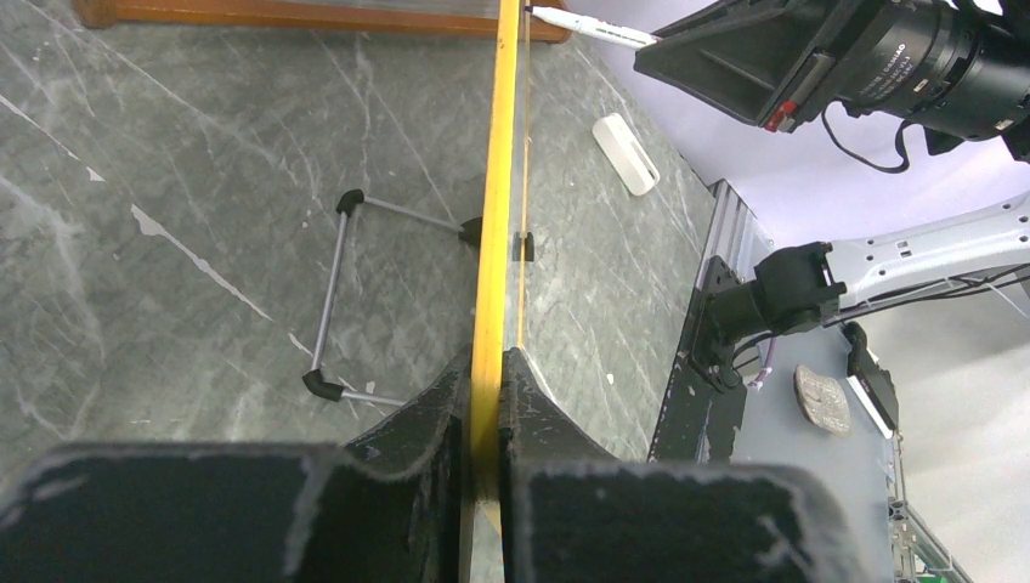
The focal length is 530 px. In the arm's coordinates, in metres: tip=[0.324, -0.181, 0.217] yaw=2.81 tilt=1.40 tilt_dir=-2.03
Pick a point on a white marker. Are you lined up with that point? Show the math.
White marker: at (584, 24)
Spot straight below the gripper: (283, 457)
Gap right in the image ~ 0.069 m
Gap up in the image ~ 0.224 m
Image right, in the arm's axes = (cos(yaw), sin(yaw)) = (cos(2.81), sin(2.81)) = (-0.946, 0.326)
Image up, in the arm's axes = (-sin(yaw), cos(yaw)) = (-0.326, -0.946)
Move = gap right * image right + gap up * image up = 0.069 * (-0.946, 0.326) + 0.224 * (-0.326, -0.946) = (-0.138, -0.189) m
New position = tip + move = (0.324, -0.181) + (-0.138, -0.189) = (0.186, -0.370) m
Distance to move = sqrt((-0.138)**2 + (-0.189)**2) = 0.234 m
Lined up (within 0.02 m)? 0.234 >= 0.02, so no
